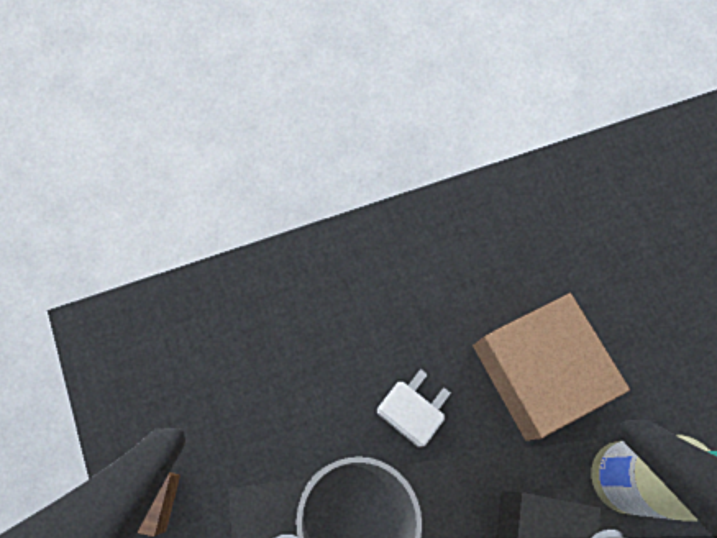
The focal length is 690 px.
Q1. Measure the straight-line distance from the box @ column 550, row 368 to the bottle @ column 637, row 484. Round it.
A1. 4 inches

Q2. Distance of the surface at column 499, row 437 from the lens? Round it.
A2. 21 inches

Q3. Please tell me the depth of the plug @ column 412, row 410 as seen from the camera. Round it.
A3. 20 inches

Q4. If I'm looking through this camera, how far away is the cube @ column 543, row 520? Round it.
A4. 18 inches

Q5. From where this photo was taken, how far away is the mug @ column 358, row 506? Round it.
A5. 20 inches

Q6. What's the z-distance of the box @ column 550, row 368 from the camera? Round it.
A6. 20 inches

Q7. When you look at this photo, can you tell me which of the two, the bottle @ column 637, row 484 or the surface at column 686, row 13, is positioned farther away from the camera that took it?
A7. The surface at column 686, row 13

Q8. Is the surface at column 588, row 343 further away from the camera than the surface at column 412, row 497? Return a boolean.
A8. True

